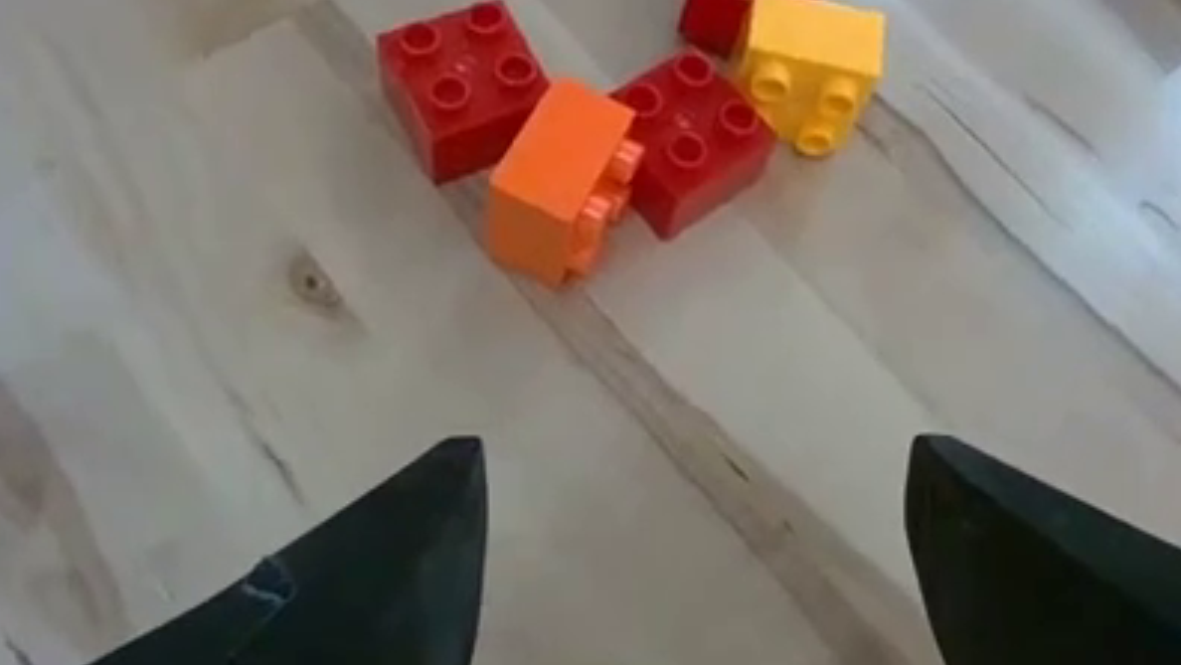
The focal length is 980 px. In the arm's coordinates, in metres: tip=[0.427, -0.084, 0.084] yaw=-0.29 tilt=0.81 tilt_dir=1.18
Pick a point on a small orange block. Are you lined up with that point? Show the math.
Small orange block: pixel (562, 177)
Going straight down, the gripper lands at: (634, 619)
Error right in the picture ≈ -0.018 m
Error up in the picture ≈ 0.082 m
Picture right, in the arm's axes = (cos(yaw), sin(yaw)) = (cos(-0.29), sin(-0.29)) = (0.958, -0.286)
Picture up, in the arm's axes = (-sin(yaw), cos(yaw)) = (0.286, 0.958)
Move = error right × picture right + error up × picture up = -0.018 × (0.958, -0.286) + 0.082 × (0.286, 0.958) = (0.006, 0.084) m
New position = tip + move = (0.427, -0.084) + (0.006, 0.084) = (0.433, 0.000) m
Length of the move = √(0.006² + 0.084²) = 0.084 m
Lined up (within 0.02 m)? 0.084 ≥ 0.02, so no
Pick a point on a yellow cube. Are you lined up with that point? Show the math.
Yellow cube: pixel (815, 40)
Going straight down, the gripper lands at: (634, 619)
Error right in the picture ≈ 0.039 m
Error up in the picture ≈ 0.124 m
Picture right, in the arm's axes = (cos(yaw), sin(yaw)) = (cos(-0.29), sin(-0.29)) = (0.958, -0.286)
Picture up, in the arm's axes = (-sin(yaw), cos(yaw)) = (0.286, 0.958)
Move = error right × picture right + error up × picture up = 0.039 × (0.958, -0.286) + 0.124 × (0.286, 0.958) = (0.073, 0.108) m
New position = tip + move = (0.427, -0.084) + (0.073, 0.108) = (0.500, 0.024) m
Length of the move = √(0.073² + 0.108²) = 0.130 m
Lined up (within 0.02 m)? 0.130 ≥ 0.02, so no
